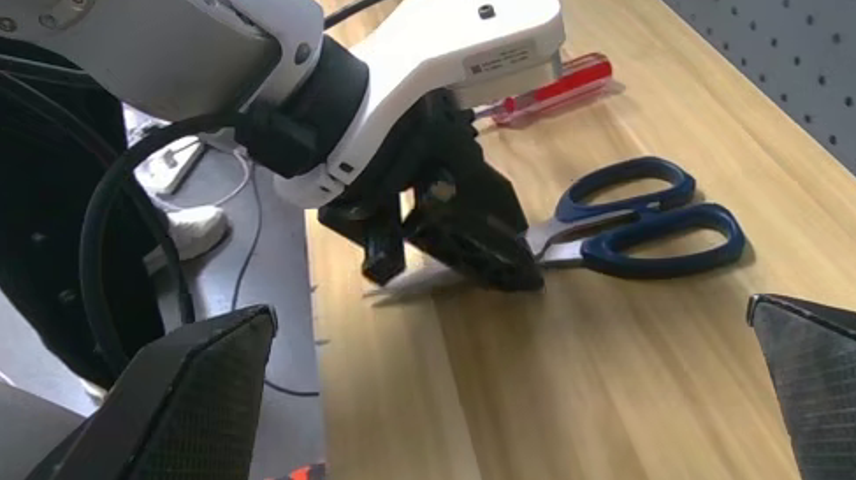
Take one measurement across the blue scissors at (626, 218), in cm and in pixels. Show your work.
Actual size ≈ 8.5 cm
Edges: (552, 218), (733, 218)
Size in the image = 733 - 552 = 181 px
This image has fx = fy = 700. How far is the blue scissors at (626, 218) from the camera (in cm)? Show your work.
Distance from the camera = focal length * actual size / size in the image = 700 * 8.5 / 181 = 32.9 cm
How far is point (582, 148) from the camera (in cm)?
39.1
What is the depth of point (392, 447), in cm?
25.6
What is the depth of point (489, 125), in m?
0.415
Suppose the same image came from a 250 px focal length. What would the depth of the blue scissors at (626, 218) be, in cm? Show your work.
Distance from the camera = focal length * actual size / size in the image = 250 * 8.5 / 181 = 11.7 cm
